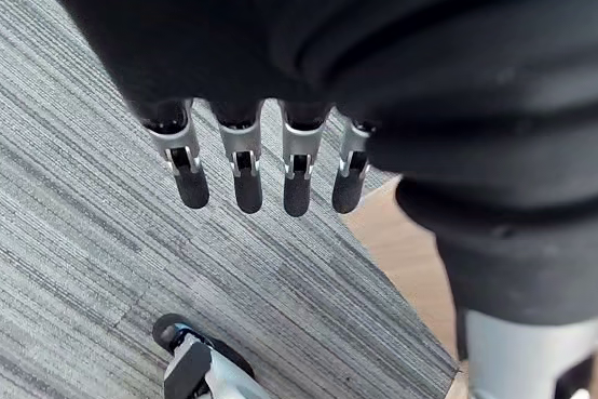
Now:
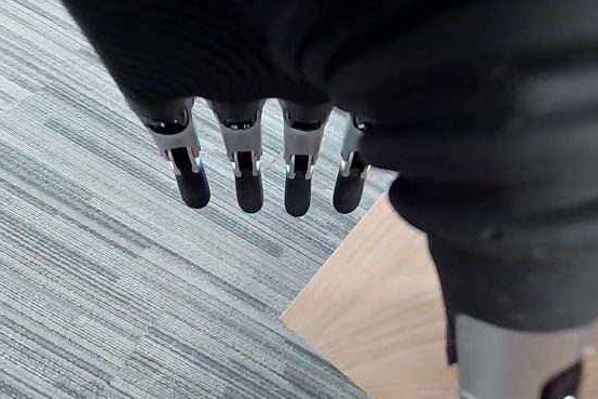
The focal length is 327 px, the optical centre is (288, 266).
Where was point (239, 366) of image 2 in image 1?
[293, 247]
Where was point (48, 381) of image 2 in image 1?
[140, 228]
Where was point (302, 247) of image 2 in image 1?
hidden
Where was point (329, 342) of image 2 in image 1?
[381, 242]
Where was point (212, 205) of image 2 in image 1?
hidden
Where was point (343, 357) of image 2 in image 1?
[389, 257]
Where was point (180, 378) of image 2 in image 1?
[245, 248]
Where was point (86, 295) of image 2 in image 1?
hidden
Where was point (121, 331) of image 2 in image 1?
hidden
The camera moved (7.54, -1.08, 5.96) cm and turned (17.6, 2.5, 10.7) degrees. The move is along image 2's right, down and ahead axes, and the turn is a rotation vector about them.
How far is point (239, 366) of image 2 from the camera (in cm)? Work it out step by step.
Match in image 1: (293, 247)
Lens distortion: small
Without the rotation = (293, 247) rotated by (-17.6, -2.5, -10.7) degrees = (285, 349)
Parallax in x = 285 − 239 = 46 px
Pixels from centre = 285 − 288 = -3 px
Depth = (focal length × move right − pixels from centre × move ahead) ÷ parallax = (327 × 7.54 − (-3) × 5.96) ÷ 46 = (2465.58 − (-17.88)) ÷ 46 = 2483.46 ÷ 46 = 54.0 cm
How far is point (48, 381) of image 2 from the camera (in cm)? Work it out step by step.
Match in image 1: (140, 228)
Lens distortion: small
Without the rotation = (140, 228) rotated by (-17.6, -2.5, -10.7) degrees = (123, 360)
Parallax in x = 123 − 48 = 75 px
Pixels from centre = 123 − 288 = -165 px
Depth = (focal length × move right − pixels from centre × move ahead) ÷ parallax = (327 × 7.54 − (-165) × 5.96) ÷ 75 = (2465.58 − (-983.4)) ÷ 75 = 3448.98 ÷ 75 = 46.0 cm
